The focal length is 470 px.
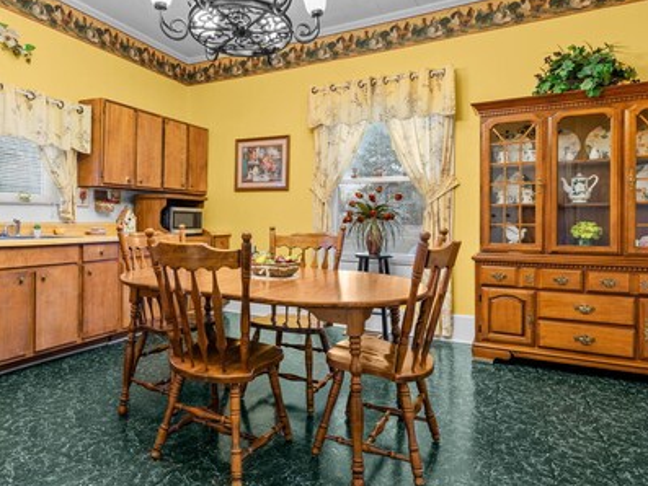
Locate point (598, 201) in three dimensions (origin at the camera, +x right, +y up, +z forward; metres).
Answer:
(1.99, 0.32, 3.81)

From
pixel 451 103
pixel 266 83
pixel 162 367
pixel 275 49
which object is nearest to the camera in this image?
pixel 275 49

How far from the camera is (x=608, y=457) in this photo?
7.94ft

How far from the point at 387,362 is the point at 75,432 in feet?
5.22

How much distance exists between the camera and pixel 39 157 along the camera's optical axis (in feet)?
12.5

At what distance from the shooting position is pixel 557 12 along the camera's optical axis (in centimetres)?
412

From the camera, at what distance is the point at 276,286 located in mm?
2278

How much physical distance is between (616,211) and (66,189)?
14.5 feet

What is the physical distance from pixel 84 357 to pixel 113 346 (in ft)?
1.14

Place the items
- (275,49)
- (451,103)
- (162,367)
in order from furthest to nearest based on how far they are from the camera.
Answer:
(451,103), (162,367), (275,49)

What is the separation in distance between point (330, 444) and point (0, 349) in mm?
2298

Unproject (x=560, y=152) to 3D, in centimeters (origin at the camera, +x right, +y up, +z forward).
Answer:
(176, 70, 384)

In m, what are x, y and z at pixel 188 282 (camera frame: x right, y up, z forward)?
(-0.67, -0.19, 2.24)

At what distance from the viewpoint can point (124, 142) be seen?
4.30 m

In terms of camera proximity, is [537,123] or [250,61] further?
[250,61]

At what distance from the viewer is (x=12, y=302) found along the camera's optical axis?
3017 millimetres

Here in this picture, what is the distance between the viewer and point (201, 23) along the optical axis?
2247 millimetres

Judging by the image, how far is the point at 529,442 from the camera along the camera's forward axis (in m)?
2.52

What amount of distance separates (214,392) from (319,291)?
0.84 meters

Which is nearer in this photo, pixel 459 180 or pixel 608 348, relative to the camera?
pixel 608 348

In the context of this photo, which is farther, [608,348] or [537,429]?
[608,348]

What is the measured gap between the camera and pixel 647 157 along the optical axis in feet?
11.9

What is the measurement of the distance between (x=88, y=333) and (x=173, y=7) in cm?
295
